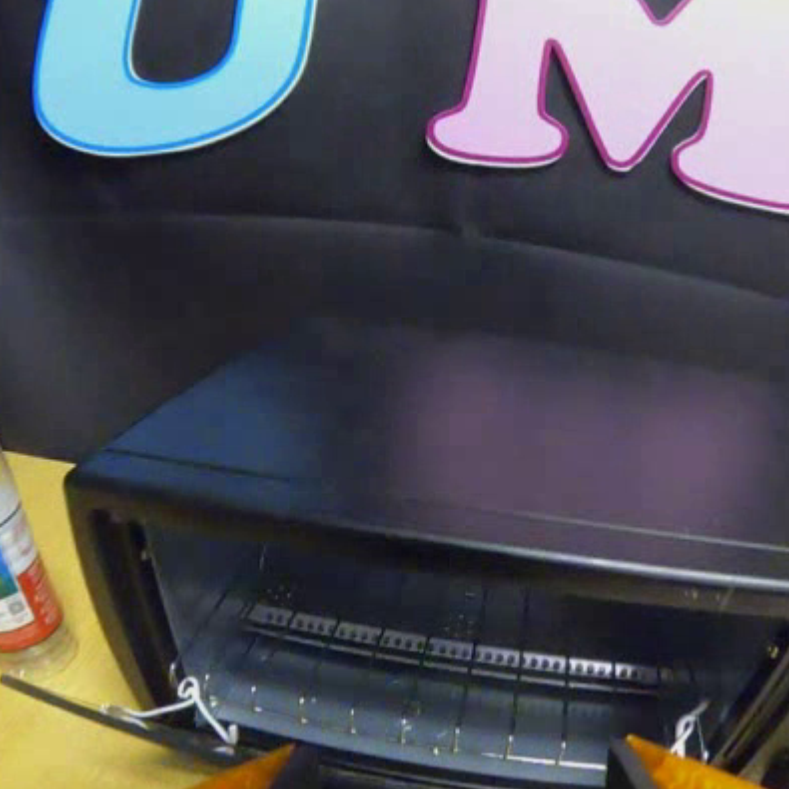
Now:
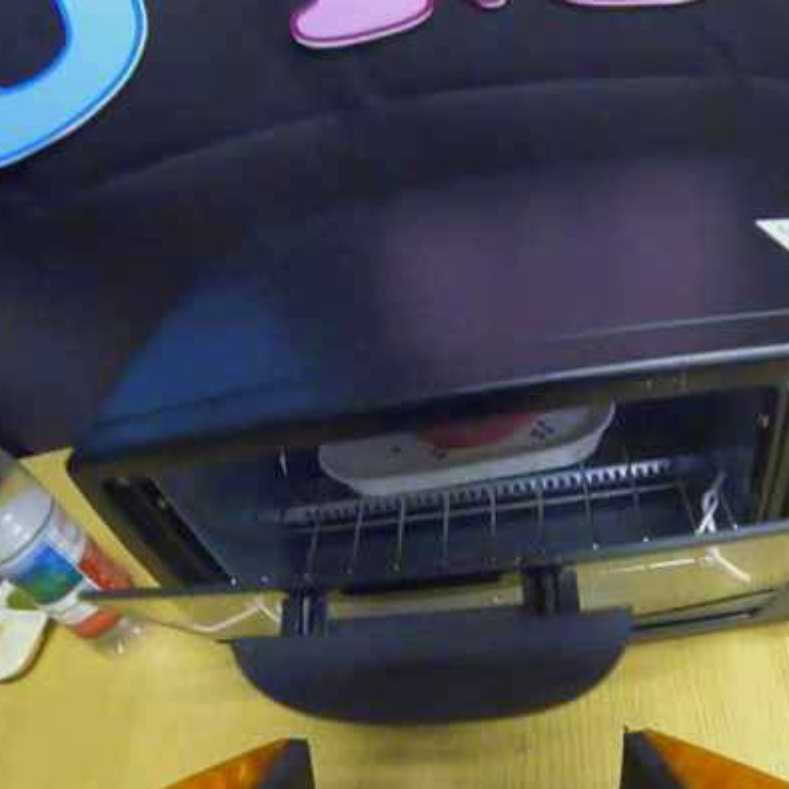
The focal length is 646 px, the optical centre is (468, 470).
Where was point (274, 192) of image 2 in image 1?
[341, 287]
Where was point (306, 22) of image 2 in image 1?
[442, 128]
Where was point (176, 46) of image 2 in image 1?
[315, 107]
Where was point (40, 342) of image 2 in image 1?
[58, 344]
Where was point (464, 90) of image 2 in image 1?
[554, 248]
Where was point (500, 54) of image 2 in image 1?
[603, 222]
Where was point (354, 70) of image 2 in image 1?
[464, 193]
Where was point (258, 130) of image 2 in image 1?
[353, 220]
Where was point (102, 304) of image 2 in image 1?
[132, 333]
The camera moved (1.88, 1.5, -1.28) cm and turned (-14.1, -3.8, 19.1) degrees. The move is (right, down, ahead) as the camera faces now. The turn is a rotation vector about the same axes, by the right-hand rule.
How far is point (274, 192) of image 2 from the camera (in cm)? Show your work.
In image 1: (341, 287)
Lens distortion: too large to triangulate
Depth ≈ 53.3 cm
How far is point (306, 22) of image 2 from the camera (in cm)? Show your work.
In image 1: (442, 128)
Lens distortion: too large to triangulate
Depth ≈ 40.9 cm
